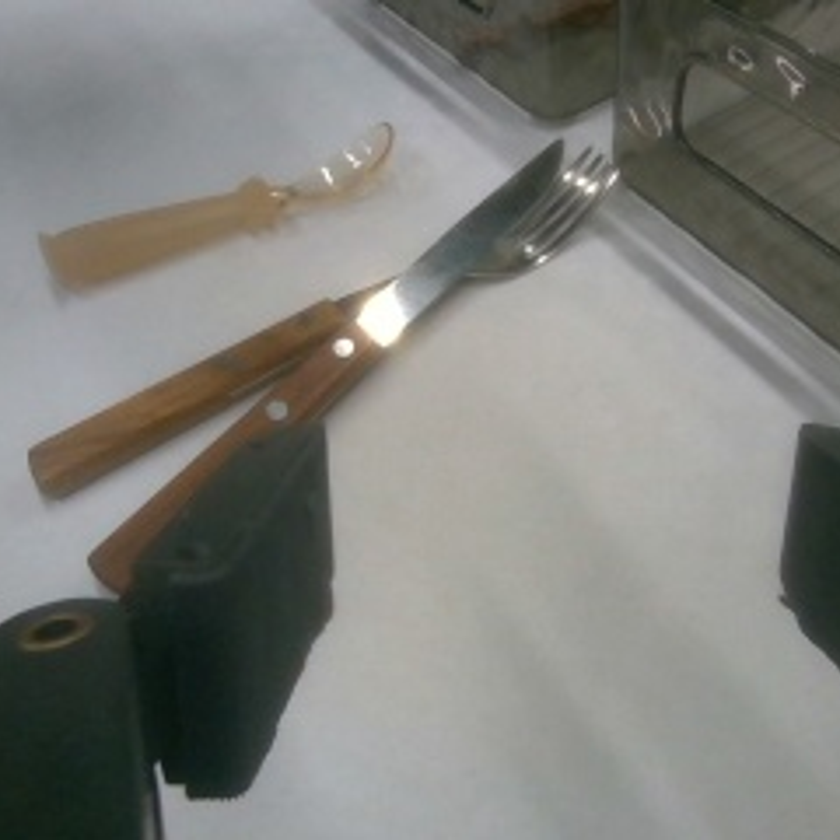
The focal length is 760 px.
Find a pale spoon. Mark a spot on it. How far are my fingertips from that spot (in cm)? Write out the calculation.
Where the fingertips would meet: at (549, 464), depth ~ 11.2 cm
Pale spoon: at (204, 211), depth ~ 26.9 cm
Ahead = object depth - fingertip depth = 26.9 - 11.2 = 15.7 cm
Right of the fingertips ~ -10.9 cm
Down from the fingertips ~ -8.0 cm
Distance = sqrt(ahead**2 + right**2 + down**2) = sqrt(15.7**2 + (-10.9)**2 + (-8.0)**2) = 20.7 cm
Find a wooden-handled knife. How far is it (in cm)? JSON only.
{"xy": [449, 264], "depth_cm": 24.4}
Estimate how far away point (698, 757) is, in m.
0.166
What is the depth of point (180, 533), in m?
0.074
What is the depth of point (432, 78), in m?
0.321
